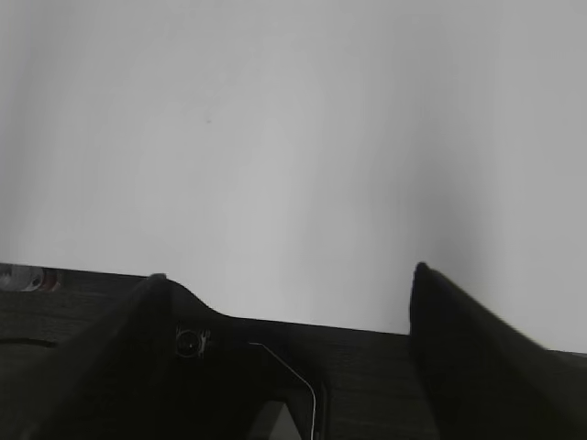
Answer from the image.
the spot at pixel (136, 331) camera range - 94 millimetres
the spot at pixel (459, 188) camera range - 353 millimetres
the spot at pixel (325, 166) distance from viewpoint - 367 millimetres
camera range to the spot at pixel (24, 312) - 1149 millimetres
point-to-point distance the spot at pixel (24, 312)–the spot at pixel (136, 331) - 1266 millimetres
